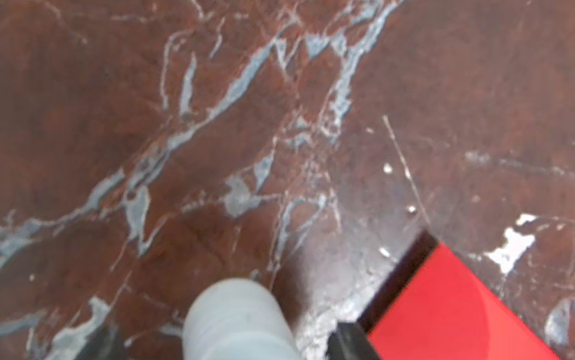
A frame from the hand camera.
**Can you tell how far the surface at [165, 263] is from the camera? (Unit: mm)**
Somewhere near 107 millimeters.

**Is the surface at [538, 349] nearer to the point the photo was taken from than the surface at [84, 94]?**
No.

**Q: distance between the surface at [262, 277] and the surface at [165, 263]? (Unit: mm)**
Around 23 millimeters, point to point.

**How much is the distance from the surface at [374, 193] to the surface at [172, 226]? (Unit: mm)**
That's roughly 48 millimeters.

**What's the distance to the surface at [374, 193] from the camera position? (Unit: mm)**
It's about 117 millimeters away.

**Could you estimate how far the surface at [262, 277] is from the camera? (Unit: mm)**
Close to 114 millimeters.

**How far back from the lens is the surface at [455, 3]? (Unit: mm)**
The surface at [455, 3] sits about 114 millimeters away.

